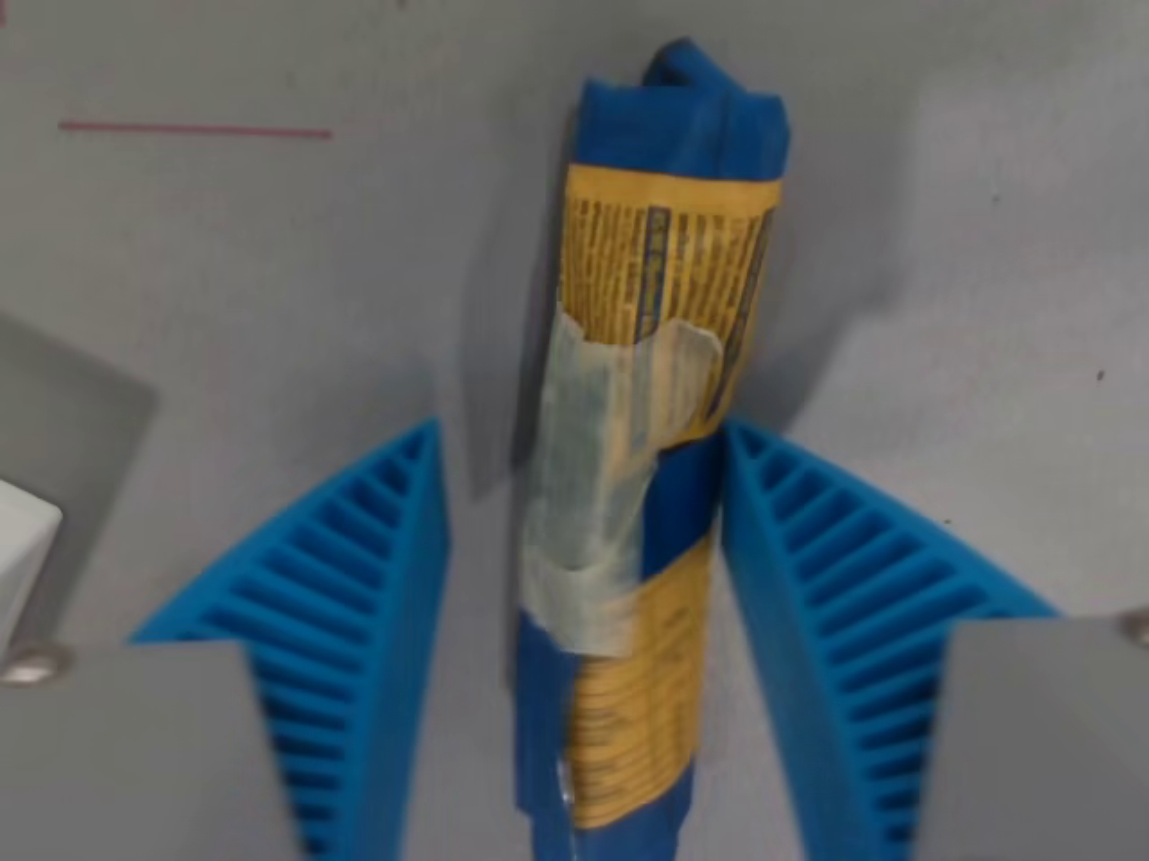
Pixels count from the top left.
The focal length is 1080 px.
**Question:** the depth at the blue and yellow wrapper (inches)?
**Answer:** 6.0in

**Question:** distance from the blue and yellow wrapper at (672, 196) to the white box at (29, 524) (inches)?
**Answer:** 5.4in

